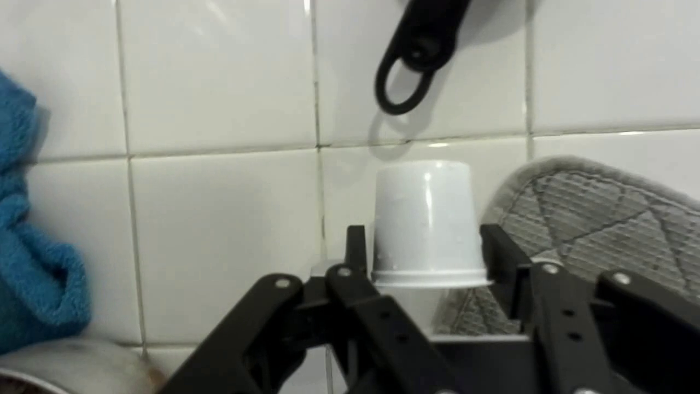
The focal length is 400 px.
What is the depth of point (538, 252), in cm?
20.4
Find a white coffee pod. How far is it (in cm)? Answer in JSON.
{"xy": [429, 225], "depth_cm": 15.9}
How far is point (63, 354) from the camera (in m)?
0.20
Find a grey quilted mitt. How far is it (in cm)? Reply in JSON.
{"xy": [597, 219], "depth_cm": 20.0}
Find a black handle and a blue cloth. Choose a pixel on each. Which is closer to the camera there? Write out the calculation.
Black handle: at (424, 46), depth ≈ 16.7 cm
Blue cloth: at (38, 262), depth ≈ 22.3 cm
Depths: 16.7 < 22.3
Closer: black handle
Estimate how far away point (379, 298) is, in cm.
10.4
